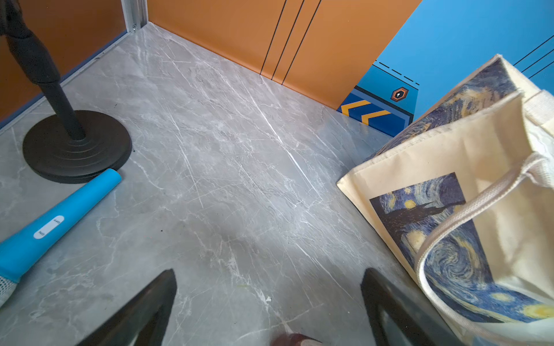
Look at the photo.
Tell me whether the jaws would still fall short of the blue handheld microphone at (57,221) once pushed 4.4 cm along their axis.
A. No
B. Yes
B
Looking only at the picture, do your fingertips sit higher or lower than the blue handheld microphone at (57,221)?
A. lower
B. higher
A
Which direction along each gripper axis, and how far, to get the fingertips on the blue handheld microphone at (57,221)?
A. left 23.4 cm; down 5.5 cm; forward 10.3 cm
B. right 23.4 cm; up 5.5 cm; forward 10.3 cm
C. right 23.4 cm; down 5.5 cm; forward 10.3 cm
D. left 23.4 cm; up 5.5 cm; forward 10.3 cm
A
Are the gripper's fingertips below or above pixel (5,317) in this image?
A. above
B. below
A
